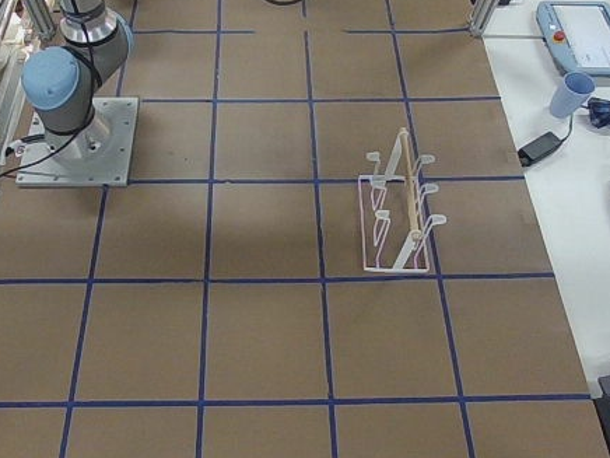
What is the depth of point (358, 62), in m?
1.36
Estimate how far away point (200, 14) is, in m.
1.45
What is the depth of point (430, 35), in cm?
140.4
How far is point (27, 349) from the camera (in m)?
1.00
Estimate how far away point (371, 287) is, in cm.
105.4
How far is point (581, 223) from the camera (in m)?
1.21
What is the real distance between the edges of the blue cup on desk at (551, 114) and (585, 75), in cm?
12.3
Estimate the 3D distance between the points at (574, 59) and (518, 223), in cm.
61.2
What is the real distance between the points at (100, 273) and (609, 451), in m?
1.00
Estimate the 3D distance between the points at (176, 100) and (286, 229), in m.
0.45
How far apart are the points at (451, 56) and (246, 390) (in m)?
1.00
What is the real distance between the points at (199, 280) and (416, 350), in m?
0.45
